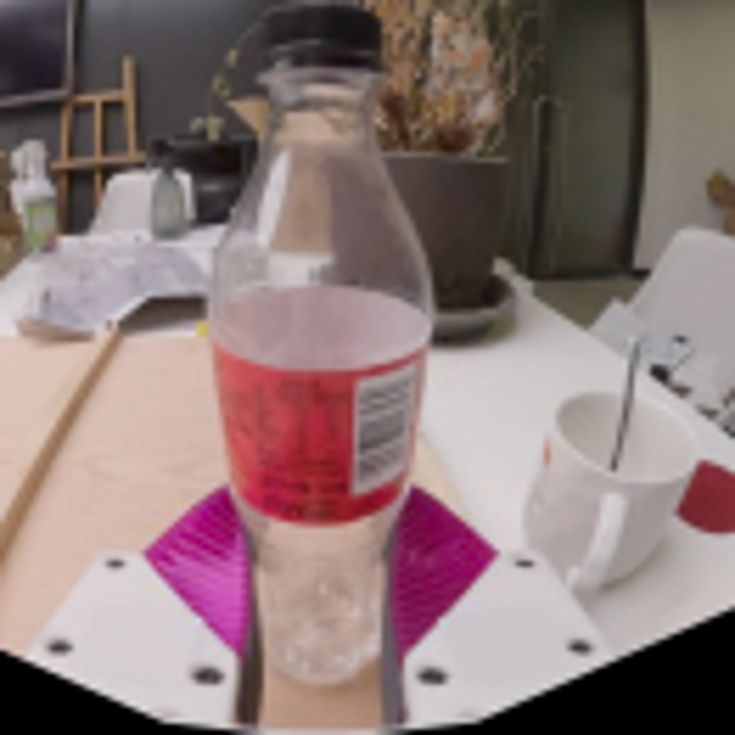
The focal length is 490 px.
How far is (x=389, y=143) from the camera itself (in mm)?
536

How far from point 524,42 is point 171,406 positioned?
3.382 metres

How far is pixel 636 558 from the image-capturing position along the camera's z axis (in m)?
0.220

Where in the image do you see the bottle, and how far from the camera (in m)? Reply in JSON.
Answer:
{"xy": [317, 333], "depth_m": 0.087}

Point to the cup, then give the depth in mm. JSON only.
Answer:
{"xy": [608, 490], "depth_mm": 200}

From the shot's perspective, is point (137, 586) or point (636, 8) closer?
point (137, 586)

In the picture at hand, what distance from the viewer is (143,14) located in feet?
5.973

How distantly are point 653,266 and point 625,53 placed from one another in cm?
176.8

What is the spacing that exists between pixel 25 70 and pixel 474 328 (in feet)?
8.478

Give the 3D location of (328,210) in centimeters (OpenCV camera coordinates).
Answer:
(-0.7, -2.8, 8.5)

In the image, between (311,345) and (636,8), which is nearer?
(311,345)

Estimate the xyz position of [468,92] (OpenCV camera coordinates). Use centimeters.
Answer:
(12.7, -31.8, 50.5)

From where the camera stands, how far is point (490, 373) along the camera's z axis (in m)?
0.479

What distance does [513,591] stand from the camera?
90mm

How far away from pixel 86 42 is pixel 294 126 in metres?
2.726

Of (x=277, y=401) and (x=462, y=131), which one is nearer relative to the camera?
(x=277, y=401)

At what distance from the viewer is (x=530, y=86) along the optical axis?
280.6cm

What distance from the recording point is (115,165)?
2.101 metres

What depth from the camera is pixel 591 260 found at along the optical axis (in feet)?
11.804
